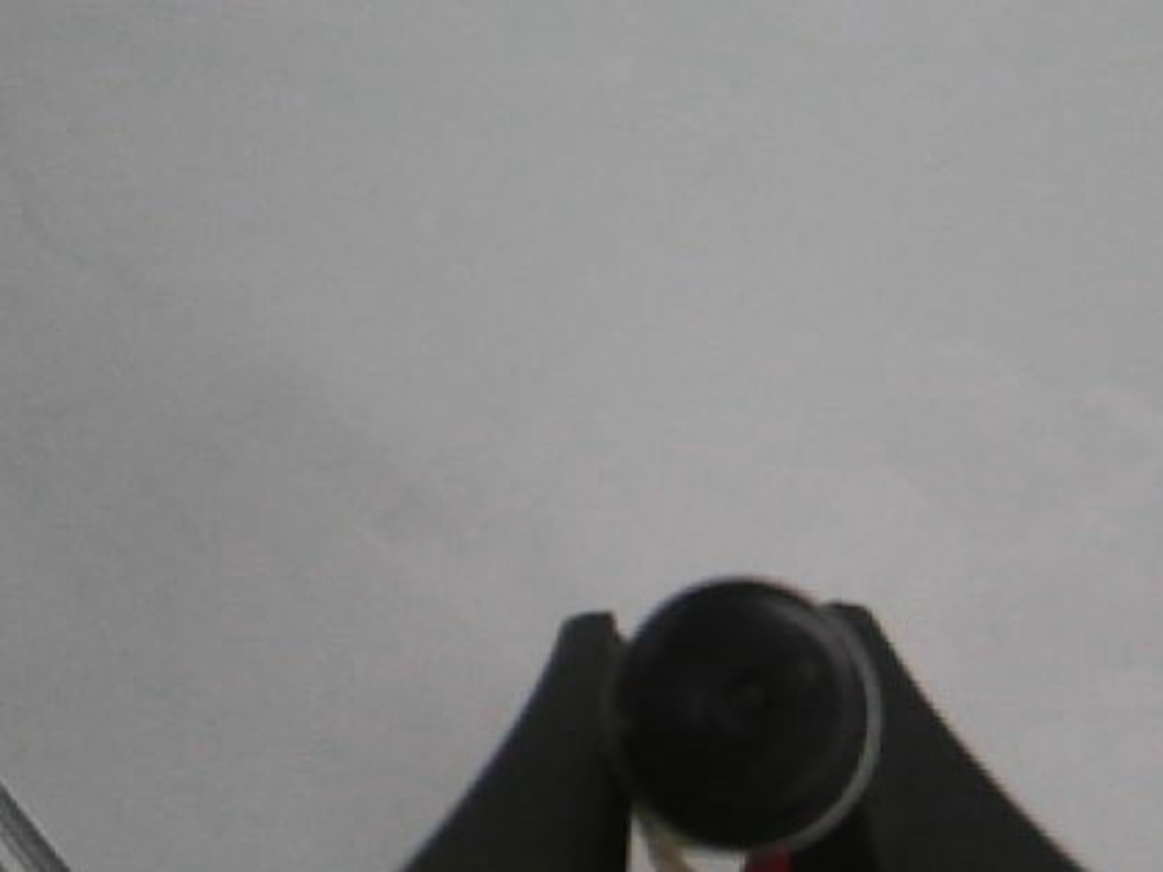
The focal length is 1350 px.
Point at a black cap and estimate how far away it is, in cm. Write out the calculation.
Pixel: (743, 696)
Endpoints: (744, 579), (744, 848)
Apparent size = 848 - 579 = 269 px
Real size: about 1.5 cm
Distance = focal length * real size / apparent size = 1350 * 1.5 / 269 = 7.5 cm
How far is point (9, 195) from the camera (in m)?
0.309
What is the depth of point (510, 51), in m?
0.245
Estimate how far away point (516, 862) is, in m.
0.076
